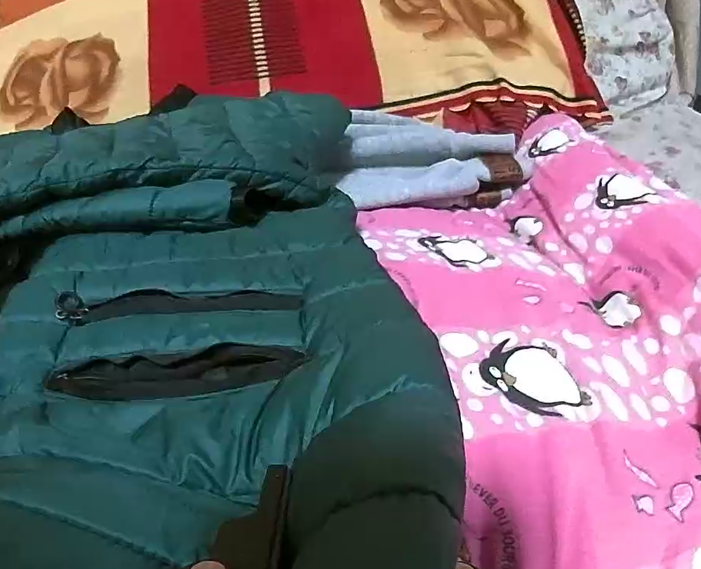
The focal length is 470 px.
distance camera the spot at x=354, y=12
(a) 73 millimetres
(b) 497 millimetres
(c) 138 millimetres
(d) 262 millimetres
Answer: (b) 497 millimetres
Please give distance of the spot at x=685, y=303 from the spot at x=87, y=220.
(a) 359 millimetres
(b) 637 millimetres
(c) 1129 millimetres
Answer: (a) 359 millimetres
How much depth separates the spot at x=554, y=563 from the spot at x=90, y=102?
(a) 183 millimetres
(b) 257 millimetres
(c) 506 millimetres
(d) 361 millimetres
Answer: (d) 361 millimetres
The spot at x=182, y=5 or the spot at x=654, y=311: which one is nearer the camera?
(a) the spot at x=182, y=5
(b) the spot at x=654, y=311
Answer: (b) the spot at x=654, y=311
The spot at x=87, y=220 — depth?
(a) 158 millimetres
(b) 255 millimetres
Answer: (b) 255 millimetres
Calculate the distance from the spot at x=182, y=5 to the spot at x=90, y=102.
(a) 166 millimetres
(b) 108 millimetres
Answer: (a) 166 millimetres
